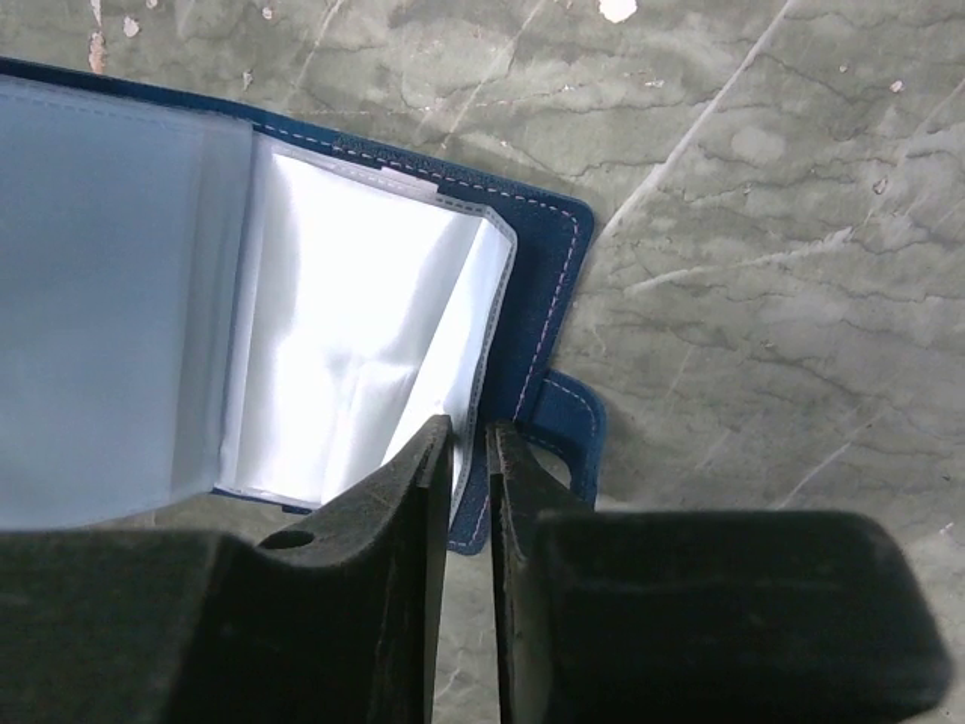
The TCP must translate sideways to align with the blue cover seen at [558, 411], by 1.9 cm right.
